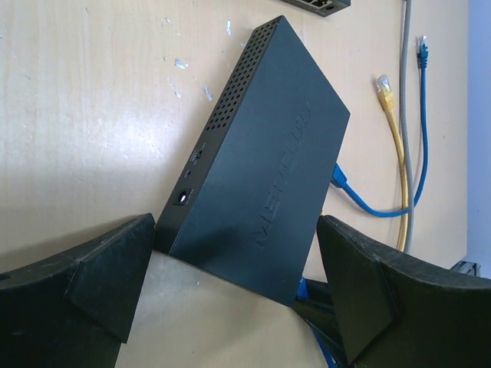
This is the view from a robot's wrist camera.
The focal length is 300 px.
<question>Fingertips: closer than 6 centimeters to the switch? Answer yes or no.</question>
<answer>yes</answer>
